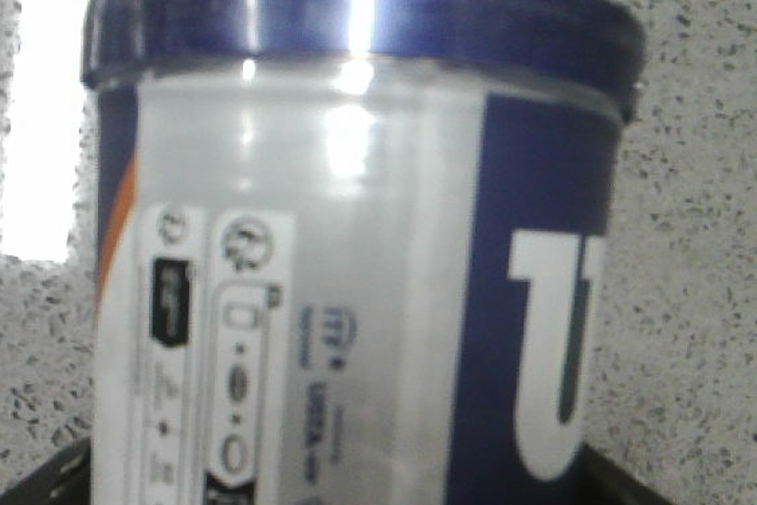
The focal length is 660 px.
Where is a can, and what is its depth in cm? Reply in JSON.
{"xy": [352, 192], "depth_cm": 6.5}
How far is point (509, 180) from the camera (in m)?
0.068
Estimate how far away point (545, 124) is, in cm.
6.9
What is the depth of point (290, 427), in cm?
6.9
